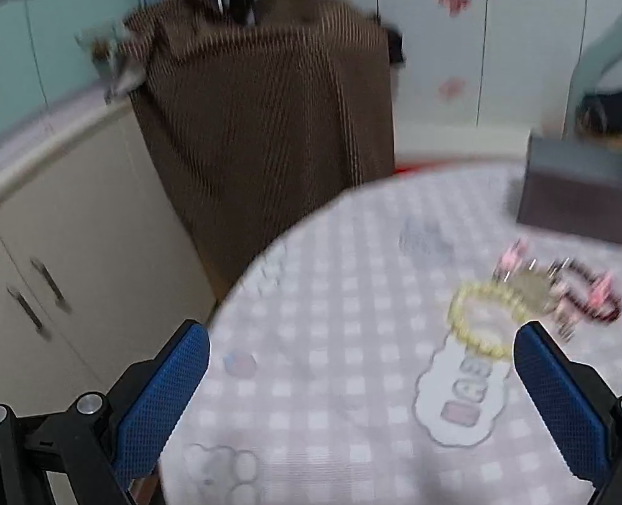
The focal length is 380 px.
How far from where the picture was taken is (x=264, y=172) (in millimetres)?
797

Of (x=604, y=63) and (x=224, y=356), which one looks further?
(x=604, y=63)

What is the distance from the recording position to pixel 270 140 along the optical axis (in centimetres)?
74.5

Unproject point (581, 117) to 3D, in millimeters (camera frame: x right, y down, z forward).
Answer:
(986, -486, 1081)

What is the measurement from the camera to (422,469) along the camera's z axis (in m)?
0.18

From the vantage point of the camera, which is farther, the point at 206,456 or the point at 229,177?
the point at 229,177

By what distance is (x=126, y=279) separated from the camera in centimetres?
78.3

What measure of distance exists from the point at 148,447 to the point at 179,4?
1.04 m

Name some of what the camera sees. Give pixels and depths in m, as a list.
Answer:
- round bench (337, 439): 0.209 m

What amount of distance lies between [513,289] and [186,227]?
0.89m

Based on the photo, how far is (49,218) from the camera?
56.6cm

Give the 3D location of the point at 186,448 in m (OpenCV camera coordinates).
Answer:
(-0.082, 0.125, 0.212)

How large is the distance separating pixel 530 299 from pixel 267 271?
224mm

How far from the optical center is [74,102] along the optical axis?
2.223 feet

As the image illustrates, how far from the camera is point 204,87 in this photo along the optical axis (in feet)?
2.35

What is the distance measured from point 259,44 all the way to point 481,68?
37.94 inches

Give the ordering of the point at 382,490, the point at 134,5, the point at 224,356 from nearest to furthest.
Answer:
the point at 382,490 < the point at 224,356 < the point at 134,5

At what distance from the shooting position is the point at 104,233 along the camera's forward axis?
2.343ft
